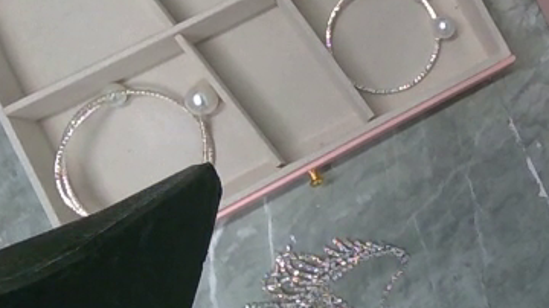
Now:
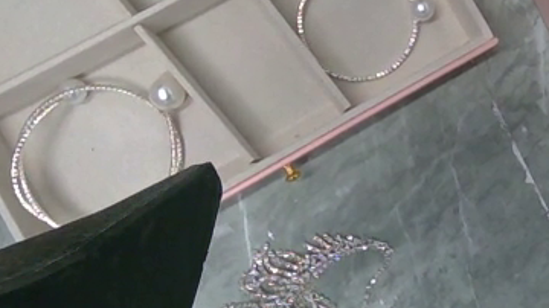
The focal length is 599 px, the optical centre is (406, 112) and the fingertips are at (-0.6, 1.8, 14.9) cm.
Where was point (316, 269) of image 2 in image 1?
[336, 272]
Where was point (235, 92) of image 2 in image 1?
[265, 100]
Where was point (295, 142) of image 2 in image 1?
[319, 149]
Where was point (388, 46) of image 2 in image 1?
[410, 61]
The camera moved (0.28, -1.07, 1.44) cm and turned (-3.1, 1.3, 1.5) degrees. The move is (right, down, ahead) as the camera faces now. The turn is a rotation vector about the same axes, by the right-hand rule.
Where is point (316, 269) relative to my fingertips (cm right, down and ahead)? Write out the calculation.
Same point in image 1: (336, 272)
Lens distortion: small
With the camera's turn undone = (336, 272) rotated by (3.1, -1.3, -1.5) degrees = (327, 240)
Shift in y = 240 − 269 = -29 px
Pixels from centre = 240 − 112 = 128 px
Depth = (focal length × move down − pixels from centre × move ahead) / shift = (599 × (-1.07) − 128 × 1.44) / (-29) = (-640.93 − 184.32) / (-29) = -825.25 / (-29) = 28.5 cm
Right of the camera = (x − centre x) × depth / focal length = (316 − 406) × 28.5 / 599 = -4.3 cm
Down from the camera = (y − centre y) × depth / focal length = (269 − 112) × 28.5 / 599 = 7.5 cm
From the fingertips = (right, down, depth) − fingertips = (-4.3, 7.5, 28.5) − (-0.6, 1.8, 14.9) = (-3.7, 5.7, 13.6) cm
If I closed now, would that point be between the fingertips? no
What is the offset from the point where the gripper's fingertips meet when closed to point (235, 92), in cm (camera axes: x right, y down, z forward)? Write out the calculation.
Same point in image 1: (265, 100)
Lens distortion: small
With the camera's turn undone = (265, 100) rotated by (3.1, -1.3, -1.5) degrees = (250, 71)
Shift in y = 71 − 92 = -21 px
Pixels from centre = 71 − 112 = -41 px
Depth = (focal length × move down − pixels from centre × move ahead) / shift = (599 × (-1.07) − (-41) × 1.44) / (-21) = (-640.93 − (-59.04)) / (-21) = -581.89 / (-21) = 27.7 cm
Right of the camera = (x − centre x) × depth / focal length = (235 − 406) × 27.7 / 599 = -7.9 cm
Down from the camera = (y − centre y) × depth / focal length = (92 − 112) × 27.7 / 599 = -0.9 cm
From the fingertips = (right, down, depth) − fingertips = (-7.9, -0.9, 27.7) − (-0.6, 1.8, 14.9) = (-7.3, -2.7, 12.8) cm
If I closed now, would that point be between the fingertips? no
